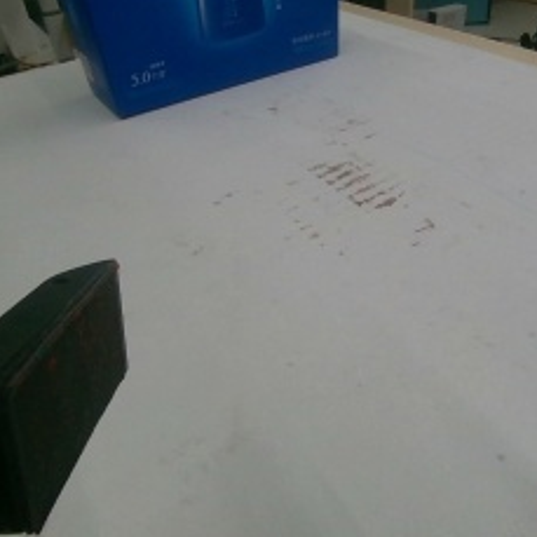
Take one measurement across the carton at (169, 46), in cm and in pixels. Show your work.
Physical size ≈ 30.1 cm
Edge pixels: (76, 46), (338, 46)
Size in the image = 338 - 76 = 262 px
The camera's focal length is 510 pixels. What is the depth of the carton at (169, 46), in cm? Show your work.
Distance = focal length · physical size / size in the image = 510 · 30.1 / 262 = 58.6 cm
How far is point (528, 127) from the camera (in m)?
0.44
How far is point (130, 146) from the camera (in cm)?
49.2
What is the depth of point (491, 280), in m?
0.30
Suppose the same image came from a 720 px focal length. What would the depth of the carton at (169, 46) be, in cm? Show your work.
Distance = focal length · physical size / size in the image = 720 · 30.1 / 262 = 82.7 cm
